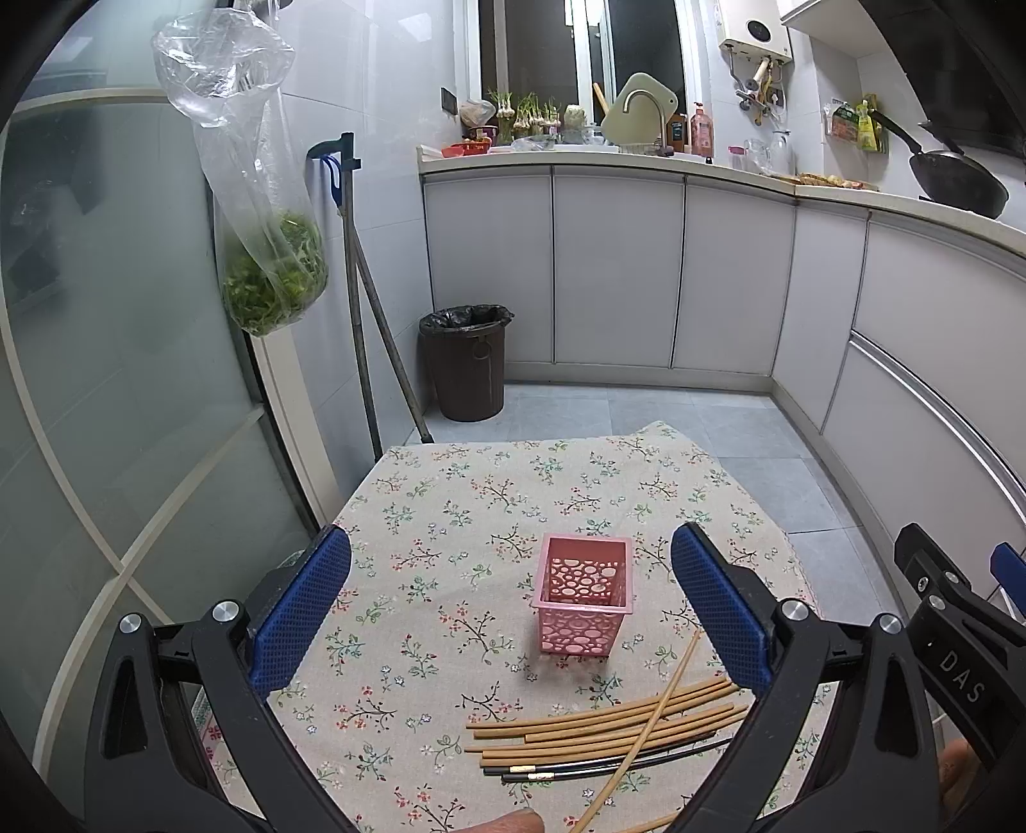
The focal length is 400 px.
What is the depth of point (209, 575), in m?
0.295
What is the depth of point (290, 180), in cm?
24.2
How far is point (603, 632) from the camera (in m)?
0.293
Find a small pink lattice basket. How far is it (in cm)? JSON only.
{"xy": [589, 614], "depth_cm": 27.7}
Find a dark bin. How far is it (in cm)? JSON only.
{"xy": [465, 339], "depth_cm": 104.1}
